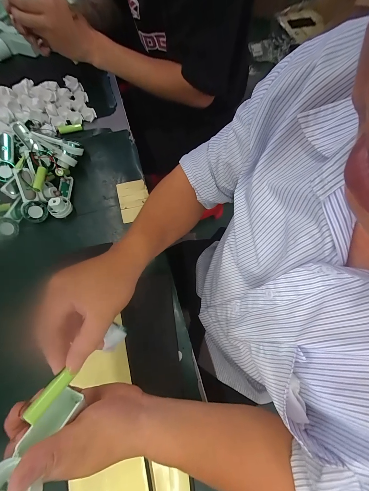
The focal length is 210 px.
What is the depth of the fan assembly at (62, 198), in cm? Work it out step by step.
Edges: (62, 177), (61, 219)
Actual span ≈ 8.0 cm
Span in the image = sqrt((62 - 61)^2 + (219 - 177)^2) = 42 px
Depth = focal length * actual span / span in the image = 210 * 8.0 / 42 = 40.0 cm
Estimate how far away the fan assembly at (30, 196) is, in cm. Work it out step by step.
Edges: (23, 167), (37, 222)
Actual span ≈ 10.2 cm
Span in the image = sqrt((37 - 23)^2 + (222 - 167)^2) = 57 px
Depth = focal length * actual span / span in the image = 210 * 10.2 / 57 = 37.6 cm
